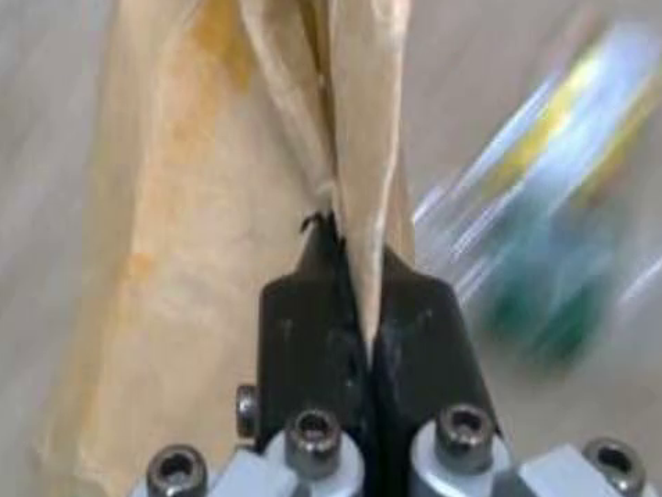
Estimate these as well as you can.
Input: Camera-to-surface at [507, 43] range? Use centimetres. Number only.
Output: 51.1
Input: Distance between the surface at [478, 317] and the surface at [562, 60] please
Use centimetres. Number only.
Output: 21.3
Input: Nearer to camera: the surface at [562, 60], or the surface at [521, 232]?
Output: surface at [521, 232]
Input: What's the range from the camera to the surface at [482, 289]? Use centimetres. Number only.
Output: 36.9
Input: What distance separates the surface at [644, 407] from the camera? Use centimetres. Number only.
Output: 36.1
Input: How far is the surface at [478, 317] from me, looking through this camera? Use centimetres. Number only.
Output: 37.0
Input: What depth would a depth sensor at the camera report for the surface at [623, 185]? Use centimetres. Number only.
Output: 44.9
